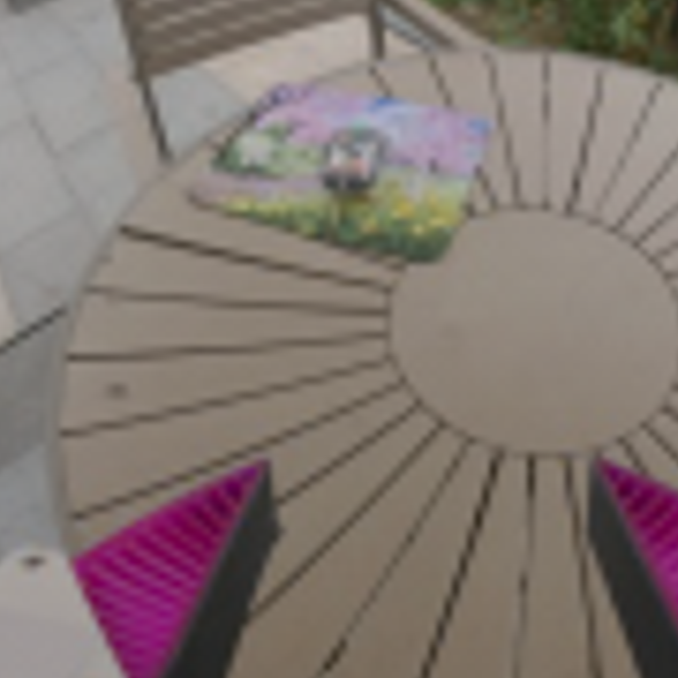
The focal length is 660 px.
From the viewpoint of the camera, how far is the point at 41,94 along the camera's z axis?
2219 millimetres

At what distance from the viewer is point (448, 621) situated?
414mm

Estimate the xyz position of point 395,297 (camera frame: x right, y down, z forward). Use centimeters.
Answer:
(4.8, -3.5, 56.4)

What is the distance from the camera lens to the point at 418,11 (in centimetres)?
109.0

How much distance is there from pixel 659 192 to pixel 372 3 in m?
0.806

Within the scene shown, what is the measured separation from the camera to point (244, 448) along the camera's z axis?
0.496 m

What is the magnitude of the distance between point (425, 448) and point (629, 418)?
160 millimetres

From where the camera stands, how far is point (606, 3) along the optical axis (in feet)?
5.973

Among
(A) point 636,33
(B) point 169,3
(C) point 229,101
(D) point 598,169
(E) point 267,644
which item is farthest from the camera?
(C) point 229,101

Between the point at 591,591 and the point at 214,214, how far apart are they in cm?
47.5

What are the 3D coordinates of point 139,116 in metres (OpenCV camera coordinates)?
(-0.319, -0.329, 0.950)

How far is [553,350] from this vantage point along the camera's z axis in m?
0.518

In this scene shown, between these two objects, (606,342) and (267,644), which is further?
(606,342)

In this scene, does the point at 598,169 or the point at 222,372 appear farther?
the point at 598,169

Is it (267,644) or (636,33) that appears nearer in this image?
(267,644)

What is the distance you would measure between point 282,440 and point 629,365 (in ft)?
0.925

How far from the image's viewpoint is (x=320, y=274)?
584 mm

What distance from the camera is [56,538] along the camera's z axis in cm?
129.0

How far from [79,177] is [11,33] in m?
1.278

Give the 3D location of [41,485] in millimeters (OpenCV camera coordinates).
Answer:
(-679, 354, 1364)

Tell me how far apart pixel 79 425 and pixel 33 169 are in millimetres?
1770

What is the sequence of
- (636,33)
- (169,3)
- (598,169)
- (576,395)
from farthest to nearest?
1. (636,33)
2. (169,3)
3. (598,169)
4. (576,395)

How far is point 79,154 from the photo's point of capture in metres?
1.992
